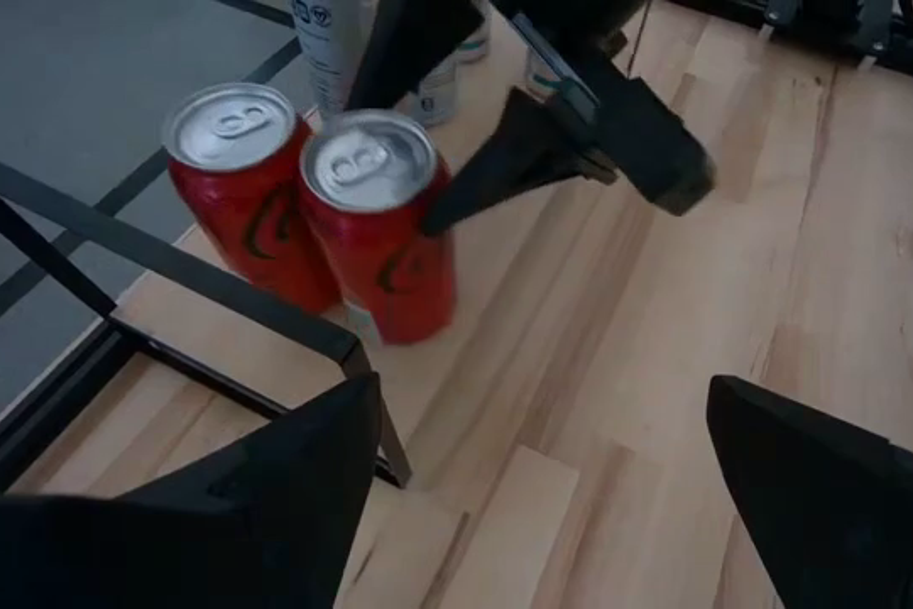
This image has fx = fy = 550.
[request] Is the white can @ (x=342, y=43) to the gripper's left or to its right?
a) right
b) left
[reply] b
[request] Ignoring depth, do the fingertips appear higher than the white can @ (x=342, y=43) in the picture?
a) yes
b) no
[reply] b
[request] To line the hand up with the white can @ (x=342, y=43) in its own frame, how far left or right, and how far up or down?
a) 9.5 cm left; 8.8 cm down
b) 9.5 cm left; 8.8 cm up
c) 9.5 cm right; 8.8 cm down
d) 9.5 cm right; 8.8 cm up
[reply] b
